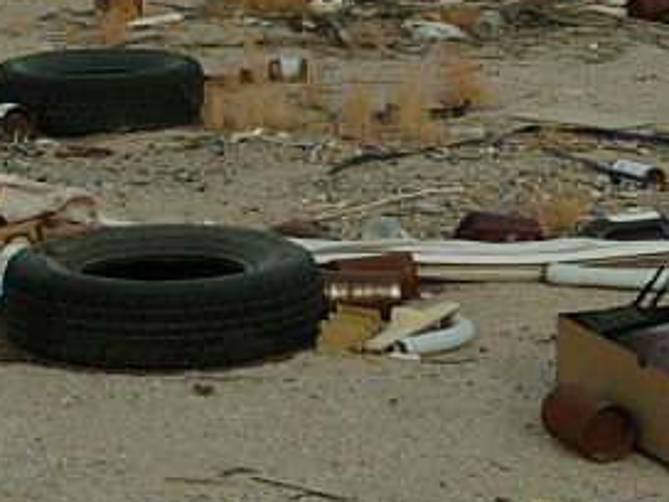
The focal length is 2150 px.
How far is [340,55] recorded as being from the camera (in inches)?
465

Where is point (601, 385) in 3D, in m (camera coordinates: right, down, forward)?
(0.72, 0.36, 5.82)

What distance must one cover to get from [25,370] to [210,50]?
18.7 feet

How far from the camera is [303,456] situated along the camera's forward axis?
5.56 meters

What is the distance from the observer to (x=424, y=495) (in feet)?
17.4

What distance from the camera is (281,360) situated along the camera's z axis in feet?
21.0

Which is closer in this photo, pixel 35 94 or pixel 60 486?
pixel 60 486

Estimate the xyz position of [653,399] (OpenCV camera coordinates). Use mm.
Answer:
(827, 387, 5565)

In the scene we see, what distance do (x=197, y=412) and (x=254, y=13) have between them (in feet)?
23.9

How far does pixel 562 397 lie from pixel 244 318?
1.07 meters

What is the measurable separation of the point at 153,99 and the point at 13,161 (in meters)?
0.86

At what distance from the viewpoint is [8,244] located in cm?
738

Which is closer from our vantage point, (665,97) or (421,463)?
(421,463)

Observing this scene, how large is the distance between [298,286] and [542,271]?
3.79 ft

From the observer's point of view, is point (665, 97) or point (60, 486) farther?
point (665, 97)

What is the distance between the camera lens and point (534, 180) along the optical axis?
8.70m

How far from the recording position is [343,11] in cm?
1289

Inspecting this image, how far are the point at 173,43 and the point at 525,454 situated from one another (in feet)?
22.0

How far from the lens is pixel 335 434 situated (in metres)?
5.74

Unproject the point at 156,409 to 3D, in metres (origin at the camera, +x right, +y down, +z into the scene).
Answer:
(-0.48, 0.43, 5.93)

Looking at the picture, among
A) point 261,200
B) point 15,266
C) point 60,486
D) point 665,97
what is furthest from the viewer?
point 665,97

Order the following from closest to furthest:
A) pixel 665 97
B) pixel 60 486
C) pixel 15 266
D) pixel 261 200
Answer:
pixel 60 486
pixel 15 266
pixel 261 200
pixel 665 97

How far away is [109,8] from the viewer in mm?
12233
